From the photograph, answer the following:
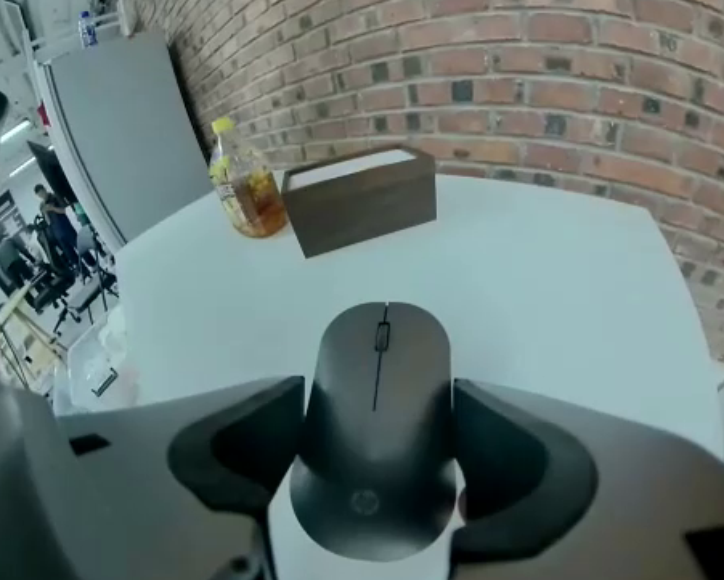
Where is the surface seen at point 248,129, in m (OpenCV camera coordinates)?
(-0.441, -0.587, 0.753)

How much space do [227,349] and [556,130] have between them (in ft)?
1.984

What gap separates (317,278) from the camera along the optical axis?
11.72 inches

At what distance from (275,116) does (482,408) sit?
88.4 centimetres

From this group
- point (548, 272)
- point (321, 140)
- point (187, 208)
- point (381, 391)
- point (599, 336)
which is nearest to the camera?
point (381, 391)

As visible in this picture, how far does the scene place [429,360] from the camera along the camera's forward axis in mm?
97

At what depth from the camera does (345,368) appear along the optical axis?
0.093 metres

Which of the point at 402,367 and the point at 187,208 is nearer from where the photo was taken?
the point at 402,367

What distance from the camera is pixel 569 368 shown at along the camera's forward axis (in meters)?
0.153

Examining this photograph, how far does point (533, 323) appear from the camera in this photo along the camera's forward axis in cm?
18.9

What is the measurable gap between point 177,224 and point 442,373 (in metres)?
0.814

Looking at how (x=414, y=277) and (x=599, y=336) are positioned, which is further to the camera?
(x=414, y=277)

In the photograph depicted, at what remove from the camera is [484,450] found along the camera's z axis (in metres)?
0.067

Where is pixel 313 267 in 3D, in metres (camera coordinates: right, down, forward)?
(-0.063, -0.029, 0.315)

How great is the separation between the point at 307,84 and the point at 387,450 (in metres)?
0.754

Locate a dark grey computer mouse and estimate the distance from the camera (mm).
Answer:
(381, 420), 81 mm

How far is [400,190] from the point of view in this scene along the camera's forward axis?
11.60 inches

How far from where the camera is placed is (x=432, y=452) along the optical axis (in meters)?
0.079
